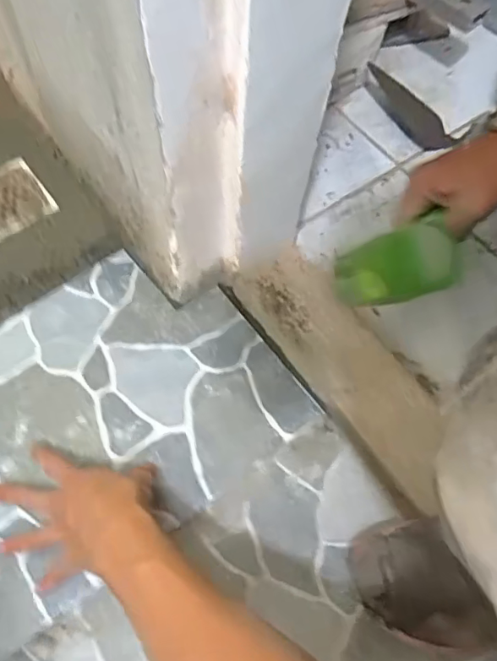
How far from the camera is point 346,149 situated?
2.519 feet

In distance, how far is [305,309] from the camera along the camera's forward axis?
58.1cm

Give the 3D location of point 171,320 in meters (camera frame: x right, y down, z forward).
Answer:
(-0.089, -0.010, 0.592)

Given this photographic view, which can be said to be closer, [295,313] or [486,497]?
[486,497]

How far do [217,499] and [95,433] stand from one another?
145 millimetres

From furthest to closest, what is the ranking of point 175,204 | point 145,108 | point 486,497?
1. point 175,204
2. point 145,108
3. point 486,497

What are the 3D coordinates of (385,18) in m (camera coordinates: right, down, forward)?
(0.191, -0.434, 0.767)

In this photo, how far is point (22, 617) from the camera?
45.8 cm

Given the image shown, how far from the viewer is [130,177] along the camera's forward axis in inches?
19.38

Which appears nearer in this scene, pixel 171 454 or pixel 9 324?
pixel 171 454

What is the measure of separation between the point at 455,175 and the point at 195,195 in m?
0.224

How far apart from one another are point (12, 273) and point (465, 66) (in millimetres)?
747

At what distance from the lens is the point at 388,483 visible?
52.3 centimetres

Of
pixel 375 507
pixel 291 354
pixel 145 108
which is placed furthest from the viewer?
pixel 291 354

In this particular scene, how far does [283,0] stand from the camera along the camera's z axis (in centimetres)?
33.3

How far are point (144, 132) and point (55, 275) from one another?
280mm

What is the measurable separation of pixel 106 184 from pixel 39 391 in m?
0.235

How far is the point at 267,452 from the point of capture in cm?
53.2

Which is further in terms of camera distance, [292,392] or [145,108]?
[292,392]

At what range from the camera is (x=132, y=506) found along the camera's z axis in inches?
15.35

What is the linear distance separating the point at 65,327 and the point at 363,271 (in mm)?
336

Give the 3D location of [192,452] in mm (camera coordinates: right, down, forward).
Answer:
(-59, 129, 530)

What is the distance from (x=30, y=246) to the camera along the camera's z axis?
0.649 m
